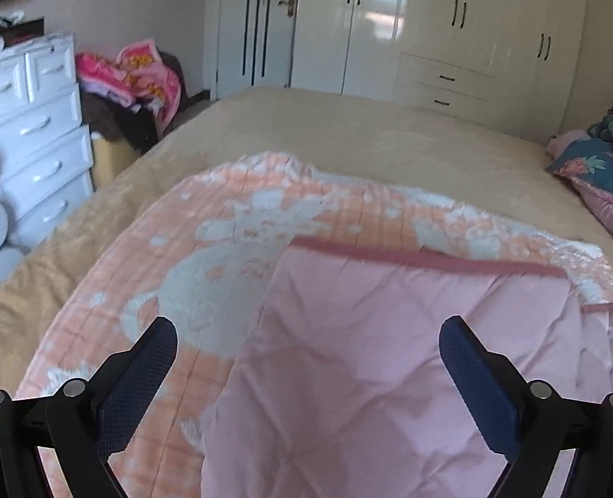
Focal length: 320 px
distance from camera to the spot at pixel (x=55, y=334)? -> 0.290 metres
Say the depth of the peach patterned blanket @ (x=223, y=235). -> 0.475 metres
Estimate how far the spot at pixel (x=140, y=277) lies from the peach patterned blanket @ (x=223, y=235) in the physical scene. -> 0.143 metres
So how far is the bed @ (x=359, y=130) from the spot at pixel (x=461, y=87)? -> 1.736 metres
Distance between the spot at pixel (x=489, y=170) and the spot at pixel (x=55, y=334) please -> 1.122 metres
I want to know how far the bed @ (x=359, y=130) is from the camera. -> 1.002 metres
